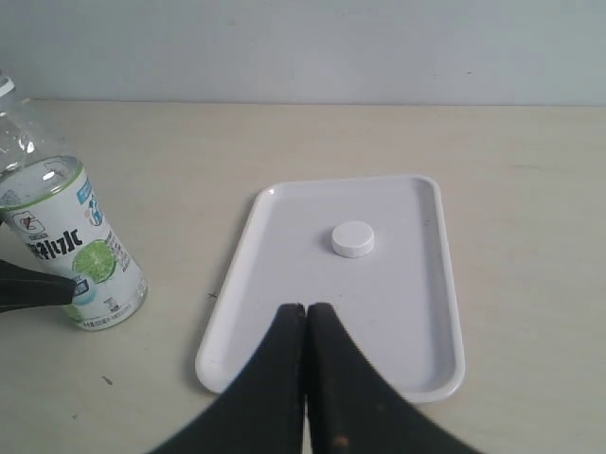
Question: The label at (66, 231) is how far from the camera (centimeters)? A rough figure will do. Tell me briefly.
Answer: Estimated at 35 centimetres.

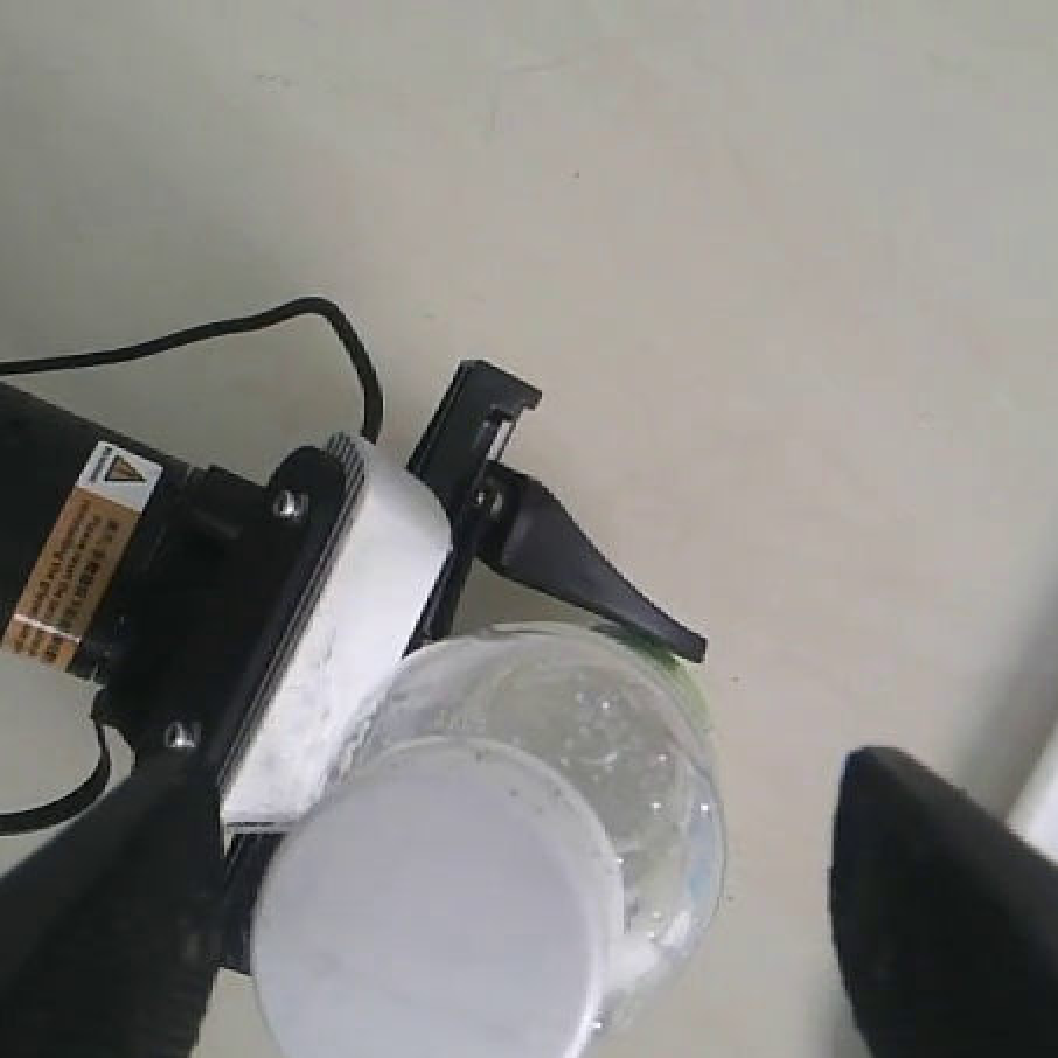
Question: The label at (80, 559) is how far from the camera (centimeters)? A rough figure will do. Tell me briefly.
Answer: Estimated at 26 centimetres.

